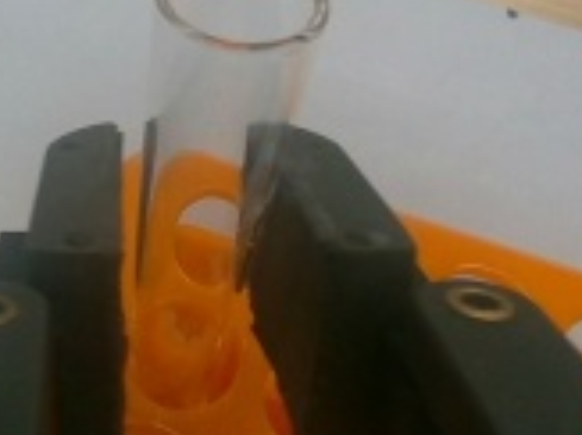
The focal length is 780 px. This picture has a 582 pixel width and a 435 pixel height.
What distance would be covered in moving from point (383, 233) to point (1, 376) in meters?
0.040

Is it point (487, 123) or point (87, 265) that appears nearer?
point (87, 265)

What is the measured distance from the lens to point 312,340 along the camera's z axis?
0.081m

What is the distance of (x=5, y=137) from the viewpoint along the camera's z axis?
18.6 cm

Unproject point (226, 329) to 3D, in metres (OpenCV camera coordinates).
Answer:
(-0.008, 0.014, 0.098)

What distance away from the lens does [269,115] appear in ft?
0.240

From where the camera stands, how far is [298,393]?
85 millimetres

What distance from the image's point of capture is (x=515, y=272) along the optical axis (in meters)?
0.133

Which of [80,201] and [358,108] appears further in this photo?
[358,108]

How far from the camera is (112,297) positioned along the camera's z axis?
0.249 feet

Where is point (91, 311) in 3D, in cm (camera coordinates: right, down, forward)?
(-2.0, 0.9, 7.6)

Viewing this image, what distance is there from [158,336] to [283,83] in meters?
0.039

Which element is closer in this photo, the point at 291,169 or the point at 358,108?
the point at 291,169

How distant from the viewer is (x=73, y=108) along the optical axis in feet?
0.645

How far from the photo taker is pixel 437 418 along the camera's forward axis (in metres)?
0.071

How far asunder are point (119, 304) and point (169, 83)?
0.023 metres
